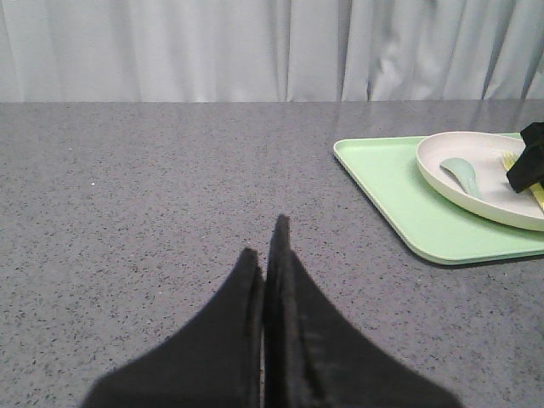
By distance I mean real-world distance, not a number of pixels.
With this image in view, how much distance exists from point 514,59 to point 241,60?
1.809 feet

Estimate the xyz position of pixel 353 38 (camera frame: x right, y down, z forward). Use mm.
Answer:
(143, -260, 743)

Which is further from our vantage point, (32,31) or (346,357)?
(32,31)

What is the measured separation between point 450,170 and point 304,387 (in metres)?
0.516

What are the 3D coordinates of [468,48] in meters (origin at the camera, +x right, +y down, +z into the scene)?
(0.380, -0.264, 0.815)

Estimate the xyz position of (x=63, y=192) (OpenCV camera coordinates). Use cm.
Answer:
(-22.8, 0.8, 45.8)

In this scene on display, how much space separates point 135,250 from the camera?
1.252 ft

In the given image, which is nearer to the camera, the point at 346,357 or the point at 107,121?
the point at 346,357

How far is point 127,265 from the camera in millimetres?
363

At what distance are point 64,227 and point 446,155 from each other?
0.478m

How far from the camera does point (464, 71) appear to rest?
83.8 centimetres

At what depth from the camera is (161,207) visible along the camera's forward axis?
0.444 m

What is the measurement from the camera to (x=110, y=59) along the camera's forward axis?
2.229 feet

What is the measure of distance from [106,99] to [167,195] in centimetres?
33.1

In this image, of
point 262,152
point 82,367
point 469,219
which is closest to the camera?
point 82,367

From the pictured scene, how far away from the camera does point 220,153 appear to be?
0.567 m

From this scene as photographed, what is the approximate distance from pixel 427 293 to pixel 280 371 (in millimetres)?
311

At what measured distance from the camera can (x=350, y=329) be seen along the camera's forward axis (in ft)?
0.261

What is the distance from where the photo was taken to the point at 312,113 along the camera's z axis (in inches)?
28.88

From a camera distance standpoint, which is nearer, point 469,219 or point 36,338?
point 36,338

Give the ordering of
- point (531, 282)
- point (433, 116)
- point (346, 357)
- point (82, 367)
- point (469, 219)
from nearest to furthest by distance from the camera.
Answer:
point (346, 357) < point (82, 367) < point (531, 282) < point (469, 219) < point (433, 116)

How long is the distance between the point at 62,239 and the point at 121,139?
22.6 cm

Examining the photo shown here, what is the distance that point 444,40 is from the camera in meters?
0.786
